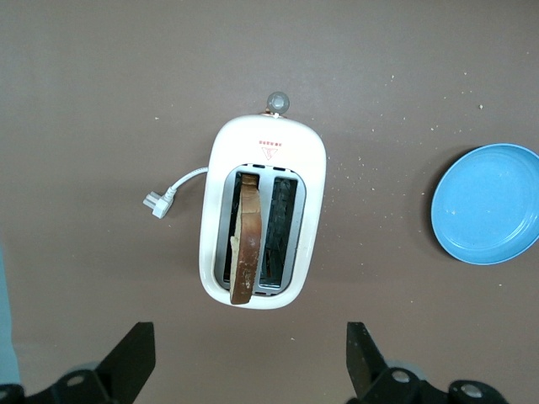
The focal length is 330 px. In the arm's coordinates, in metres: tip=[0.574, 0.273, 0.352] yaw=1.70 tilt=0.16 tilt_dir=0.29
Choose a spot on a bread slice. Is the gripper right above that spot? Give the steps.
Bread slice: pixel (248, 233)
Going straight down, the gripper lands at: (256, 241)
Gap right in the image ≈ -0.007 m
Gap up in the image ≈ 0.007 m
Image right, in the arm's axes = (cos(yaw), sin(yaw)) = (cos(1.70), sin(1.70)) = (-0.129, 0.992)
Image up, in the arm's axes = (-sin(yaw), cos(yaw)) = (-0.992, -0.129)
Move = gap right × image right + gap up × image up = -0.007 × (-0.129, 0.992) + 0.007 × (-0.992, -0.129) = (-0.006, -0.008) m
New position = tip + move = (0.574, 0.273) + (-0.006, -0.008) = (0.568, 0.265) m
Length of the move = √((-0.006)² + (-0.008)²) = 0.010 m
Lined up (within 0.02 m)? 0.010 < 0.02, so yes
